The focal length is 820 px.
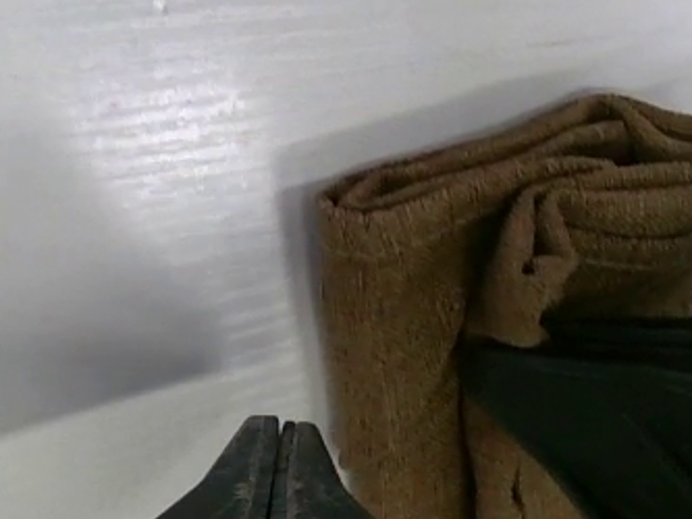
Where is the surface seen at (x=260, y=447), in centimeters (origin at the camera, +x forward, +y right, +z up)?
(12.1, -1.3, -2.9)

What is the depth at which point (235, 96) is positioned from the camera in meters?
0.138

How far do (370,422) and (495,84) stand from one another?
0.073 m

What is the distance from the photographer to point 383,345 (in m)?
0.159

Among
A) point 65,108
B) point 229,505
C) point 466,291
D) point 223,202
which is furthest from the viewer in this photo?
point 466,291

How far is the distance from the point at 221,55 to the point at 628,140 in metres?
0.087

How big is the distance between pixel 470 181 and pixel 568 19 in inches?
1.56

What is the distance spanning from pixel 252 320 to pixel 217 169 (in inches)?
1.30

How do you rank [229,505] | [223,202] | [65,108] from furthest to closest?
[223,202]
[65,108]
[229,505]

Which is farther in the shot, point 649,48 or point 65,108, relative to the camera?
point 649,48

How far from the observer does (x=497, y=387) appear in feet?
0.543

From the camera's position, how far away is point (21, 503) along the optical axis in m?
0.151

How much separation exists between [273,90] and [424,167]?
0.113ft

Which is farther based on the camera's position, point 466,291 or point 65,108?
point 466,291

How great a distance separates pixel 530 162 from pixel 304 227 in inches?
1.78

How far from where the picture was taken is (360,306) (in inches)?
6.09

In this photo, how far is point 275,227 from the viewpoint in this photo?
15.3 centimetres

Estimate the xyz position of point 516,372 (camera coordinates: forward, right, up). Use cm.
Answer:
(16.1, 3.4, -2.3)

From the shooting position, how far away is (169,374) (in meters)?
0.155

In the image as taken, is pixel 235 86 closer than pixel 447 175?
Yes

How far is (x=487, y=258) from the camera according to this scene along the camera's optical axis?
164mm

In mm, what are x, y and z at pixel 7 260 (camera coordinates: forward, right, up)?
(130, -55, 0)

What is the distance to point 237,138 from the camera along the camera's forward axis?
14.1cm
